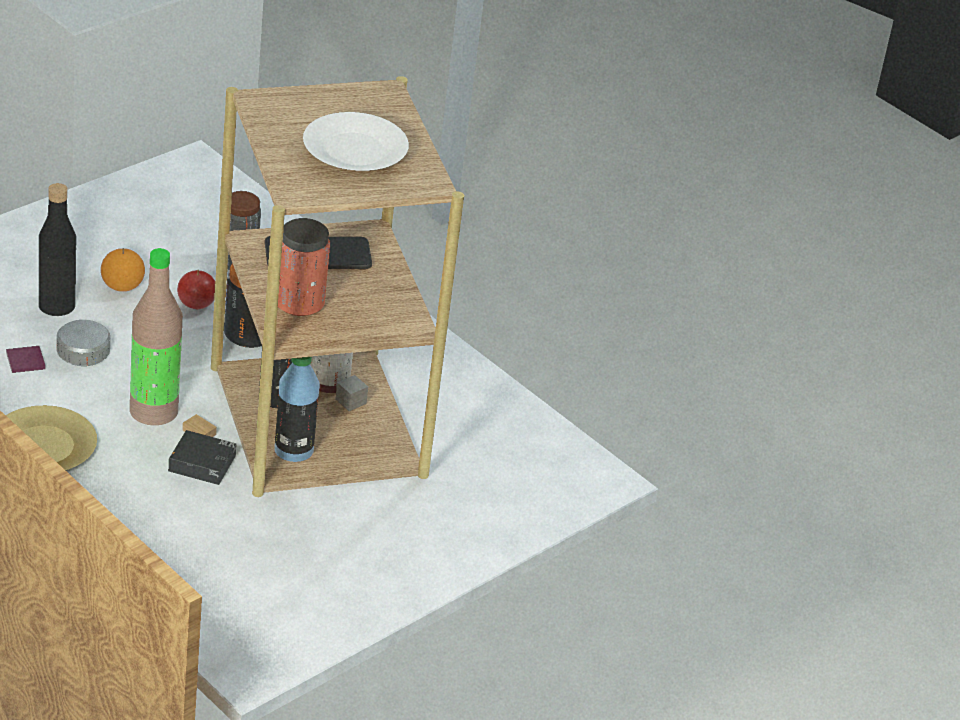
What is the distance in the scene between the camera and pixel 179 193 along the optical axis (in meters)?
4.46

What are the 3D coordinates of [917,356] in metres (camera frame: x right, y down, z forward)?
(0.976, -0.008, 5.683)

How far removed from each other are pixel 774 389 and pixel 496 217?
82.5 cm

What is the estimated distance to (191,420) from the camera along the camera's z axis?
3950 millimetres

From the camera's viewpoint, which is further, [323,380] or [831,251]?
[831,251]

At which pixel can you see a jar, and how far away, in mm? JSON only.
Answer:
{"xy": [303, 267], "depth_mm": 3711}

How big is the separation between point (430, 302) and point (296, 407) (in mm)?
1823

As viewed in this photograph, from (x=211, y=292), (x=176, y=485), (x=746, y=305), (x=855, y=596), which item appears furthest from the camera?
(x=746, y=305)

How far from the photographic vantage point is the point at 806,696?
188.68 inches

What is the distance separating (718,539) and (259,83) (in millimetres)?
1866

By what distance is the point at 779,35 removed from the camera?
22.140 ft

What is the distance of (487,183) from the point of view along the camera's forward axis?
19.823ft

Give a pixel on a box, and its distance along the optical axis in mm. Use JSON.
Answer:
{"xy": [202, 457], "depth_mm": 3866}

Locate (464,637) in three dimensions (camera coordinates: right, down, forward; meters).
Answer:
(-0.029, 0.525, 4.818)

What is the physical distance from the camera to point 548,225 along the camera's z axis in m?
5.93

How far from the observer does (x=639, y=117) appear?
6.35 meters

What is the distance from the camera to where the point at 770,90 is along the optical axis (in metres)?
6.52

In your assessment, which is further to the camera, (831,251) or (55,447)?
(831,251)

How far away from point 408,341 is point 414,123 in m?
0.32
